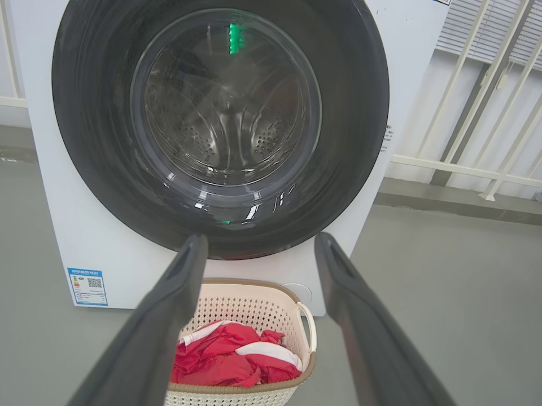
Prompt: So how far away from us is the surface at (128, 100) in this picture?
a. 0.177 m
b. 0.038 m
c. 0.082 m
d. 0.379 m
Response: d. 0.379 m

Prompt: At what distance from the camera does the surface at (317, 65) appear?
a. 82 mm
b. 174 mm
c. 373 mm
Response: c. 373 mm

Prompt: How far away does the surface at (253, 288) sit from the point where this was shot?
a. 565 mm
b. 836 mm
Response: a. 565 mm

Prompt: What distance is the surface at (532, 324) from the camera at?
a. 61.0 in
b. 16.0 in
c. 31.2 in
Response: c. 31.2 in

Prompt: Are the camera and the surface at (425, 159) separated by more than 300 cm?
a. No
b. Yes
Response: a. No

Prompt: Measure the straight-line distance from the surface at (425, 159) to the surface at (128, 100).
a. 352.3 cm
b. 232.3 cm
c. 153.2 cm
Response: c. 153.2 cm

